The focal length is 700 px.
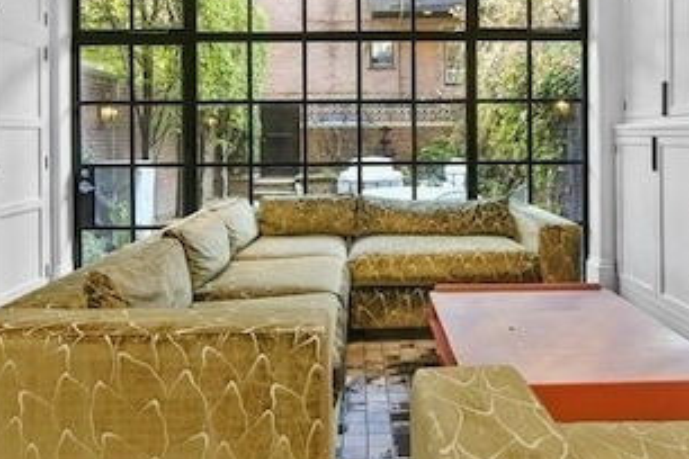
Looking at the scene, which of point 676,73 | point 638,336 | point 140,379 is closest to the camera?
point 140,379

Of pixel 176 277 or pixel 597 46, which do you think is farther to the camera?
pixel 597 46

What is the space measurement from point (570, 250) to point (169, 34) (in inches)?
126

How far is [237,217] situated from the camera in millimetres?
4303

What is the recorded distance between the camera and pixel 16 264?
4524mm

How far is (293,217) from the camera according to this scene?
15.4 ft

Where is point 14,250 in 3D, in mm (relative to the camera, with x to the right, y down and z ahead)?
(-2048, 112, 4482)

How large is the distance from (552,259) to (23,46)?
3.54m

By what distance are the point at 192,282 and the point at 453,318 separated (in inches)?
45.5

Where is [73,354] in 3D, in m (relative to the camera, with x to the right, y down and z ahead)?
(-0.71, 0.32, 1.93)

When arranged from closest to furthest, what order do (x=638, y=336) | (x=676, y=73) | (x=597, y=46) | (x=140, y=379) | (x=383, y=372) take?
(x=140, y=379) → (x=638, y=336) → (x=383, y=372) → (x=676, y=73) → (x=597, y=46)

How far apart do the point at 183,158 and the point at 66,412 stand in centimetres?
341

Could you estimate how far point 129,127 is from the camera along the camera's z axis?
5168 mm

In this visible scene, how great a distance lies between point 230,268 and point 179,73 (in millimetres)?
2076

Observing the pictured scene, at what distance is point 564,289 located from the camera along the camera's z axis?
3323 millimetres

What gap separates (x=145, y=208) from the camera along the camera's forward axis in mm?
5230

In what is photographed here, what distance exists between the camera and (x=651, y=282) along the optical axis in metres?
4.55

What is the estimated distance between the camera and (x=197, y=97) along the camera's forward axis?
16.8 ft

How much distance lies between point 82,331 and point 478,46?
3936mm

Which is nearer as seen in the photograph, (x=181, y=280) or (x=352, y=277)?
(x=181, y=280)

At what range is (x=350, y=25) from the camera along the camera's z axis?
507 cm

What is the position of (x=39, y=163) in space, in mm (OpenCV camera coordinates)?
(-2058, -466, 4785)

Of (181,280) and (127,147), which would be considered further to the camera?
(127,147)
